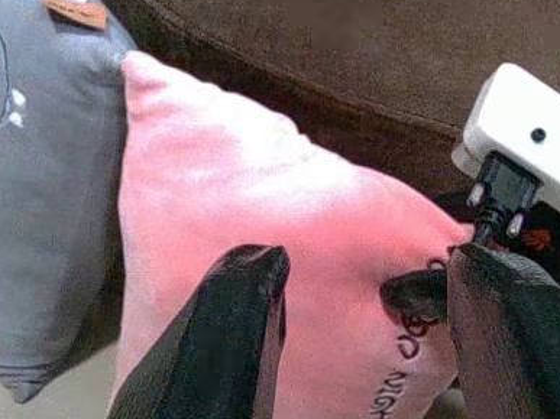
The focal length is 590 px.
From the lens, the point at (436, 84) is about 33.0 centimetres away.
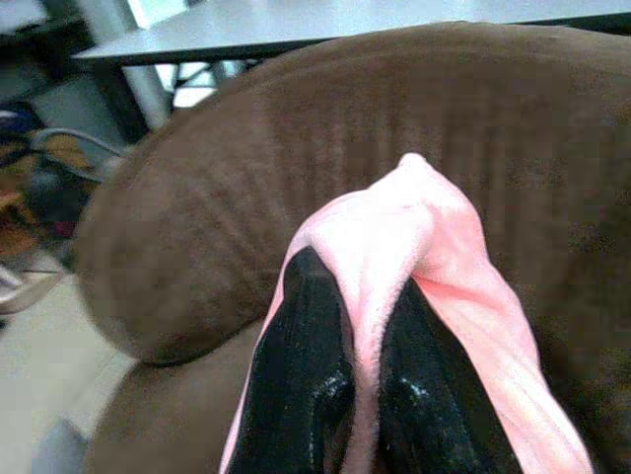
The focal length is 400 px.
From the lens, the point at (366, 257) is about 7.5 centimetres away.
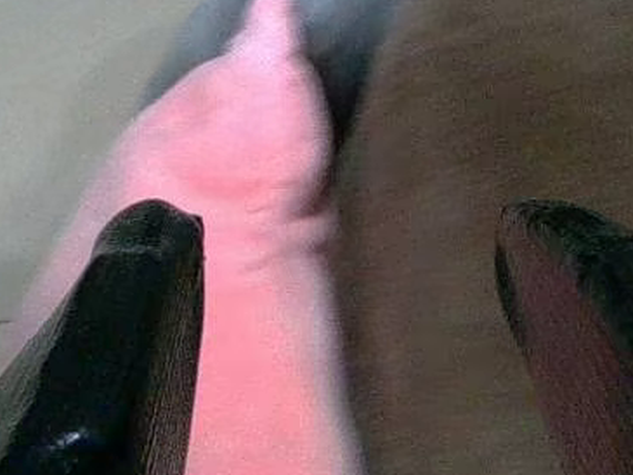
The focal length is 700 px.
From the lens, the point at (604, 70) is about 27.8 centimetres away.
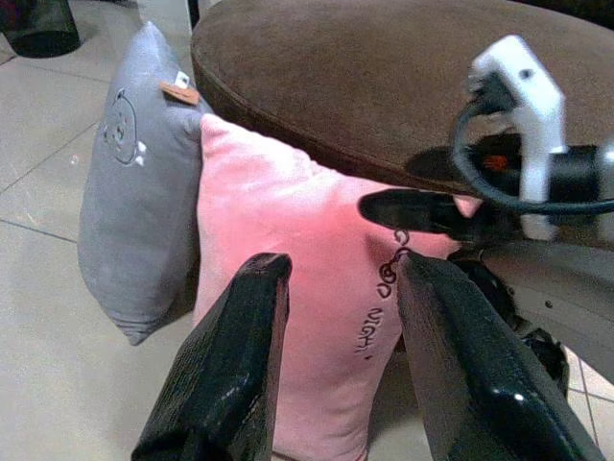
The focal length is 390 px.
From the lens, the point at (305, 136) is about 38.8 centimetres away.
